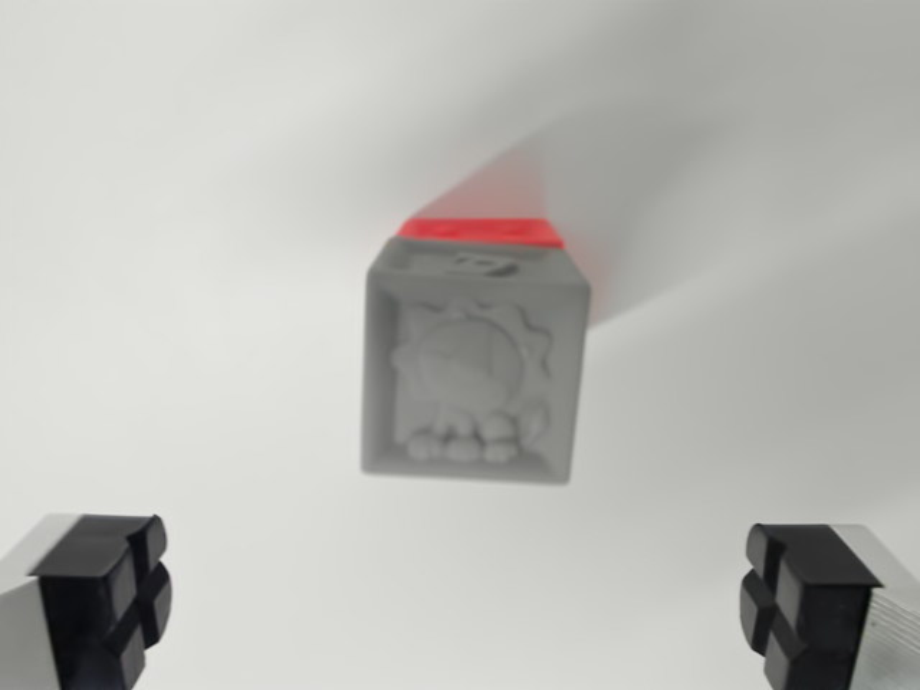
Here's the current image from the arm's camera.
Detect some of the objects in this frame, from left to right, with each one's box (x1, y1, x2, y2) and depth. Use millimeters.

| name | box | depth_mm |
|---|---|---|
| gray toy block | [362, 237, 589, 483] | 181 |
| red block | [398, 218, 564, 249] | 259 |

